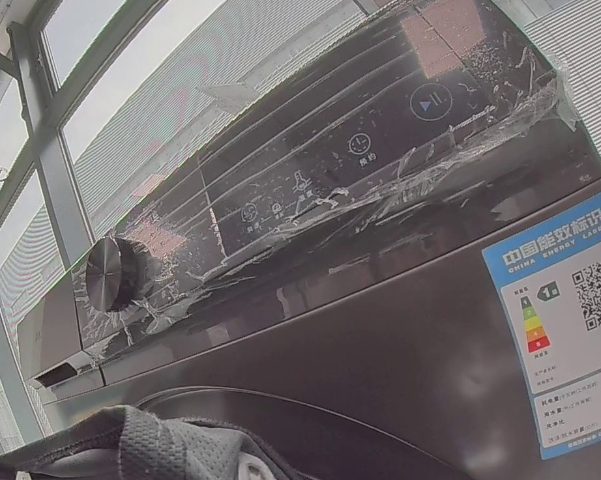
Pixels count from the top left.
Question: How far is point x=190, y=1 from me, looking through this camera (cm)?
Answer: 110.7

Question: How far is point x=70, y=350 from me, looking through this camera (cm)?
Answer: 26.1

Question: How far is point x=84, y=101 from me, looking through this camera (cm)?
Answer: 135.4

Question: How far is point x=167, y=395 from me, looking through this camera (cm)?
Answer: 22.6

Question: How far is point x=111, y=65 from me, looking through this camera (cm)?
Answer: 127.9

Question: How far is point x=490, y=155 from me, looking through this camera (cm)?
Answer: 13.7

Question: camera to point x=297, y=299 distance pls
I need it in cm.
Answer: 17.8

